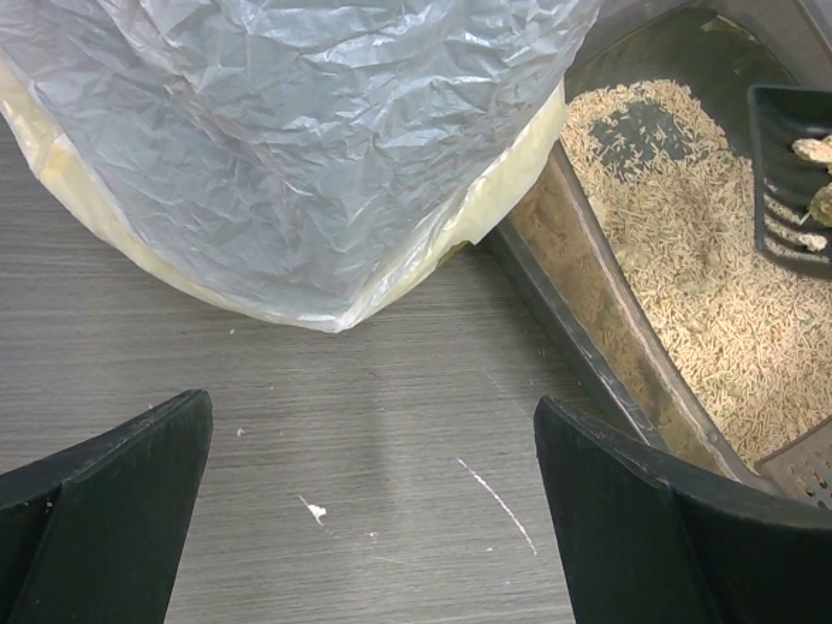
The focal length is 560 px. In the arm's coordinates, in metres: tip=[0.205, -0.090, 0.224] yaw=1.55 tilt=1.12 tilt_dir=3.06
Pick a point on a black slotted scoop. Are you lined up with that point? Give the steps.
Black slotted scoop: pixel (786, 113)
Spot straight below the gripper: (331, 445)
Gap right in the image: about 0.218 m
Gap up in the image: about 0.160 m
Image right, in the arm's axes = (cos(yaw), sin(yaw)) = (cos(1.55), sin(1.55)) = (0.021, 1.000)
Image up, in the arm's axes = (-sin(yaw), cos(yaw)) = (-1.000, 0.021)
Move = gap right * image right + gap up * image up = 0.218 * (0.021, 1.000) + 0.160 * (-1.000, 0.021) = (-0.155, 0.221) m
Target = tip + move = (0.205, -0.090) + (-0.155, 0.221) = (0.050, 0.131) m
Distance to move = sqrt((-0.155)^2 + 0.221^2) = 0.270 m
Lined up (within 0.02 m)? 0.270 >= 0.02, so no
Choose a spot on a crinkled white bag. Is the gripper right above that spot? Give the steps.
Crinkled white bag: pixel (286, 156)
Spot straight below the gripper: (331, 445)
Gap right in the image: about -0.024 m
Gap up in the image: about 0.066 m
Image right, in the arm's axes = (cos(yaw), sin(yaw)) = (cos(1.55), sin(1.55)) = (0.021, 1.000)
Image up, in the arm's axes = (-sin(yaw), cos(yaw)) = (-1.000, 0.021)
Move = gap right * image right + gap up * image up = -0.024 * (0.021, 1.000) + 0.066 * (-1.000, 0.021) = (-0.067, -0.023) m
Target = tip + move = (0.205, -0.090) + (-0.067, -0.023) = (0.138, -0.113) m
Distance to move = sqrt((-0.067)^2 + (-0.023)^2) = 0.071 m
Lined up (within 0.02 m)? 0.071 >= 0.02, so no
